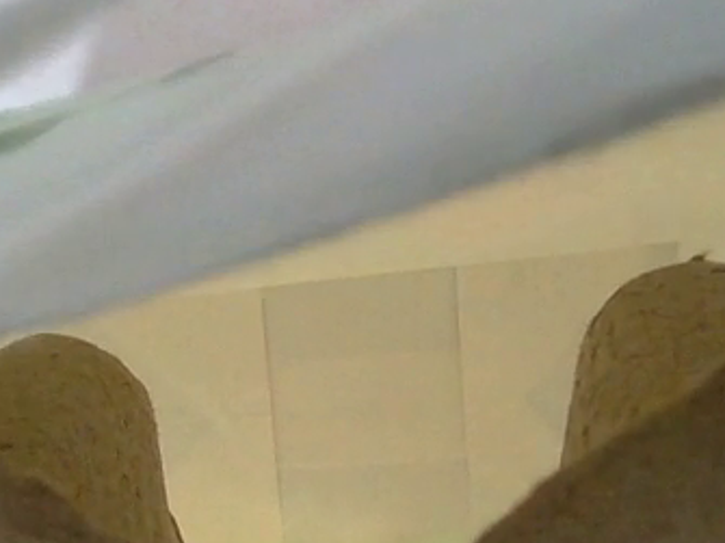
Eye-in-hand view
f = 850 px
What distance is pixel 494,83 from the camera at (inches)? 12.2 in
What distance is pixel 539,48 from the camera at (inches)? 12.2 in
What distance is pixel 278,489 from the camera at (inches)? 11.2 in
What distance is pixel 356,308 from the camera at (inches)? 11.2 in
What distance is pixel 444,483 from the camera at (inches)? 11.2 in
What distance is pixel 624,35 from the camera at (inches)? 12.2 in
